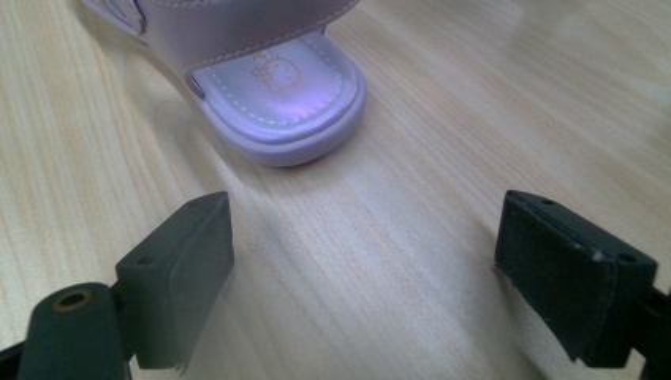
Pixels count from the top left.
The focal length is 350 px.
Give the depth of the spot at pixel 488,108 relative to the camera. (Unit: centimeters) Answer in JSON.

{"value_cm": 13.1}

What is the depth value of the spot at pixel 480,285 (centimeters)? Answer in JSON.

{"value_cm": 9.9}

Let me check the distance from the spot at pixel 360,132 to the spot at pixel 545,350. (Unit: centimeters) Answer in JSON.

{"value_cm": 8.7}

